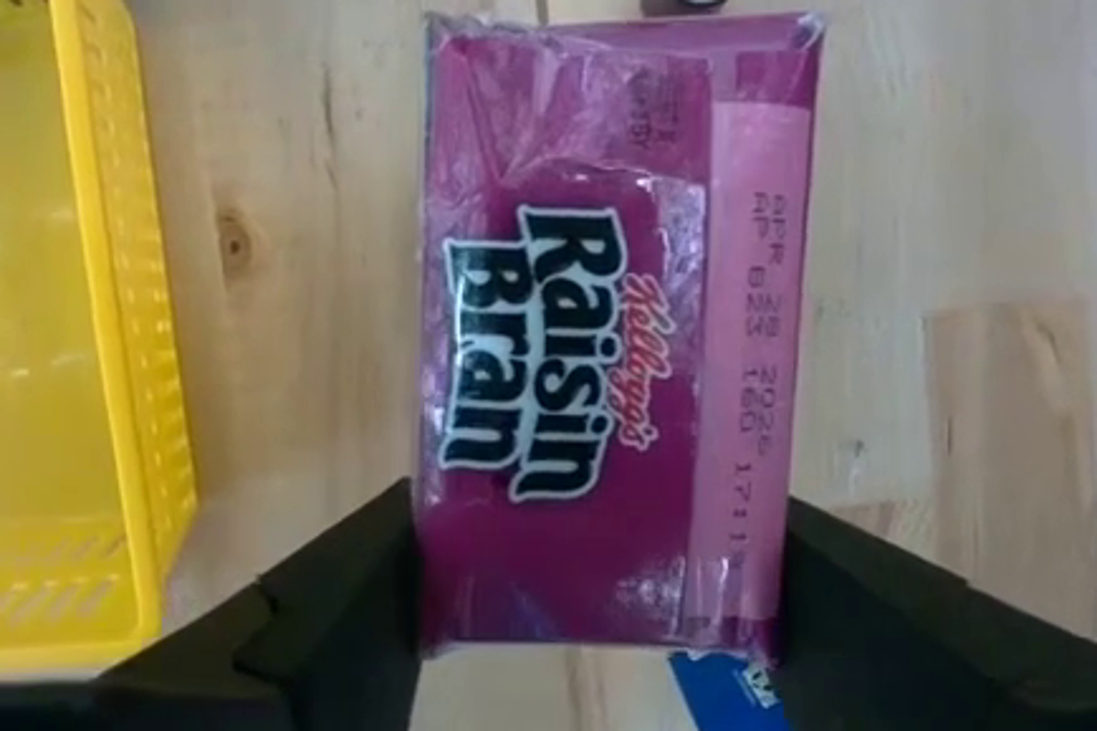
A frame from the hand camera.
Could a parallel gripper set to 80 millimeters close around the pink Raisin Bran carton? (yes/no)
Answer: Yes.
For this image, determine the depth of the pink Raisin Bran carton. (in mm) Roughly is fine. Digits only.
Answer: 80
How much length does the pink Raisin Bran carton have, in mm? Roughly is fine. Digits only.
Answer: 64
